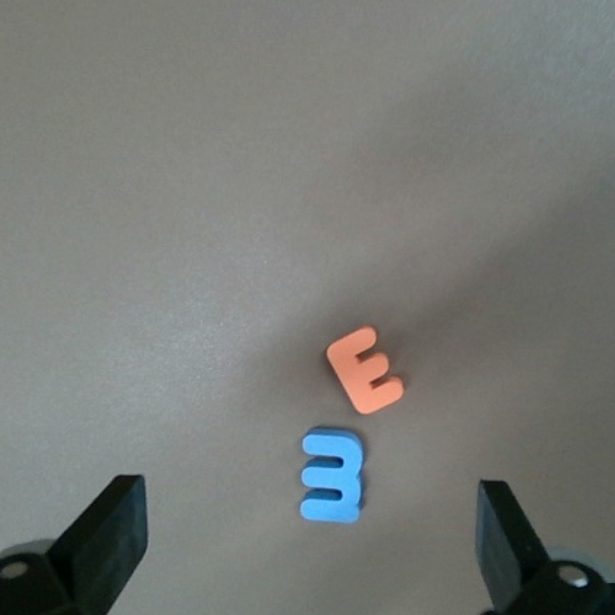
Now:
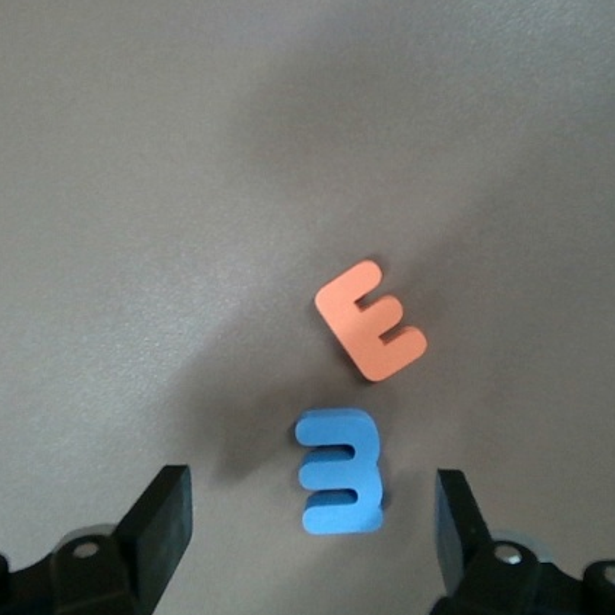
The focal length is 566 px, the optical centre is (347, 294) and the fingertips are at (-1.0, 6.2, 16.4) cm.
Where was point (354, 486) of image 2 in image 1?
[340, 487]
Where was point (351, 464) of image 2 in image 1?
[340, 471]
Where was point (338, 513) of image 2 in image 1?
[326, 506]
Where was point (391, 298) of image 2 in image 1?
[382, 355]
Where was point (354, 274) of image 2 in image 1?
[357, 335]
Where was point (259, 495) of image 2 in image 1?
[271, 486]
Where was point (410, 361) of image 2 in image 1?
[390, 402]
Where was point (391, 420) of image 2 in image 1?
[373, 443]
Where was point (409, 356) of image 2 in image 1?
[389, 399]
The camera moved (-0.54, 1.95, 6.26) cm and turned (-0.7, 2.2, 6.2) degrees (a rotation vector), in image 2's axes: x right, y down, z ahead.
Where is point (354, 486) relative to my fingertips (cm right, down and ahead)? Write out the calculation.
Same point in image 1: (340, 487)
Lens distortion: small
Without the rotation = (340, 487) rotated by (0.7, -2.2, -6.2) degrees = (339, 480)
Shift in x = 339 - 354 = -15 px
Pixels from centre = 339 - 347 = -8 px
Depth = (focal length * move right - pixels from centre * move ahead) / shift = (566 * (-0.54) - (-8) * 6.26) / (-15) = (-305.64 - (-50.08)) / (-15) = -255.56 / (-15) = 17.0 cm
Right of the camera = (x - centre x) * depth / focal length = (354 - 347) * 17.0 / 566 = 0.2 cm
Down from the camera = (y - centre y) * depth / focal length = (486 - 294) * 17.0 / 566 = 5.8 cm
Offset = (right, down, depth) - fingertips = (0.2, 5.8, 17.0) - (-1.0, 6.2, 16.4) = (1.2, -0.4, 0.6) cm
Between the fingers? maybe
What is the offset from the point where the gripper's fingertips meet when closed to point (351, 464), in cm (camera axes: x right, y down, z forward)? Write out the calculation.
Same point in image 1: (340, 471)
Lens distortion: small
Without the rotation = (340, 471) rotated by (0.7, -2.2, -6.2) degrees = (337, 464)
Shift in x = 337 - 351 = -14 px
Pixels from centre = 337 - 347 = -10 px
Depth = (focal length * move right - pixels from centre * move ahead) / shift = (566 * (-0.54) - (-10) * 6.26) / (-14) = (-305.64 - (-62.6)) / (-14) = -243.04 / (-14) = 17.4 cm
Right of the camera = (x - centre x) * depth / focal length = (351 - 347) * 17.4 / 566 = 0.1 cm
Down from the camera = (y - centre y) * depth / focal length = (464 - 294) * 17.4 / 566 = 5.2 cm
Offset = (right, down, depth) - fingertips = (0.1, 5.2, 17.4) - (-1.0, 6.2, 16.4) = (1.1, -1.0, 1.0) cm
Between the fingers? maybe
